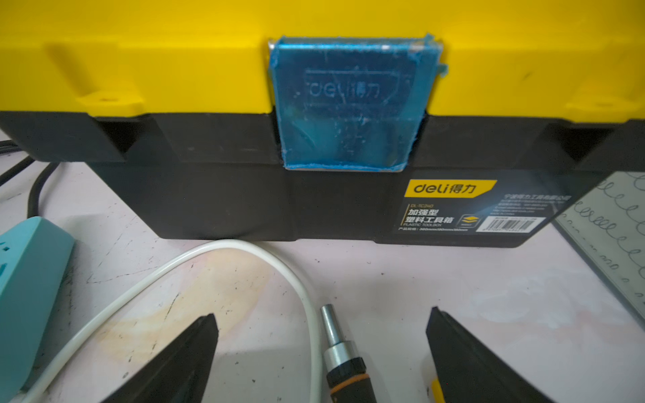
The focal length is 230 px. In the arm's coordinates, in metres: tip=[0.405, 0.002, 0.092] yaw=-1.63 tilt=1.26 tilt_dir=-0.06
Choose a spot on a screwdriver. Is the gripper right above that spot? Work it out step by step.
Screwdriver: at (348, 378)
Spot straight below the gripper: (320, 365)
Gap right in the image ≈ 0.017 m
Gap up in the image ≈ -0.008 m
Image right, in the arm's axes = (cos(yaw), sin(yaw)) = (cos(-1.63), sin(-1.63)) = (-0.059, -0.998)
Image up, in the arm's axes = (-sin(yaw), cos(yaw)) = (0.998, -0.059)
Move = gap right × image right + gap up × image up = 0.017 × (-0.059, -0.998) + (-0.008) × (0.998, -0.059) = (-0.009, -0.016) m
New position = tip + move = (0.405, 0.002) + (-0.009, -0.016) = (0.396, -0.014) m
Distance to move = √((-0.009)² + (-0.016)²) = 0.018 m
Lined up (within 0.02 m)? 0.018 < 0.02, so yes
